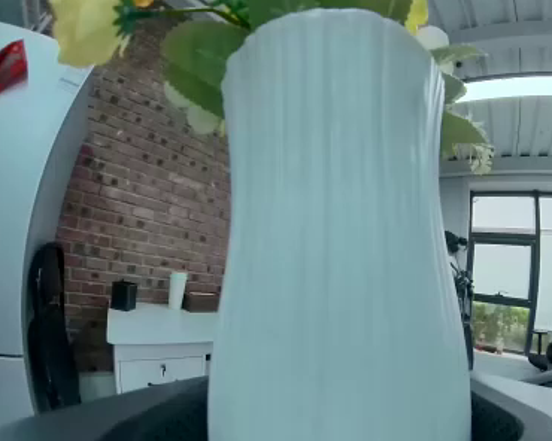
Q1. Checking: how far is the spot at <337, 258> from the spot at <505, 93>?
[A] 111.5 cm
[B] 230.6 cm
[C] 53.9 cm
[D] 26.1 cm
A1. [B]

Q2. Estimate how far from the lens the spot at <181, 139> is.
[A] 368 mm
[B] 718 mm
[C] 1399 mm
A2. [C]

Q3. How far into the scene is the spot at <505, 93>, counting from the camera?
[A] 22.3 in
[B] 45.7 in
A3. [B]

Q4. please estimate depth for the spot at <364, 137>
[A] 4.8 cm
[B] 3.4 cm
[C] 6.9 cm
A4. [C]

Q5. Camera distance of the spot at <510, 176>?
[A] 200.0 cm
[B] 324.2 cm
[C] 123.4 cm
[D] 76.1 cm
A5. [A]

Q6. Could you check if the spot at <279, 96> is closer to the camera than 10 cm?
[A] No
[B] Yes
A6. [B]

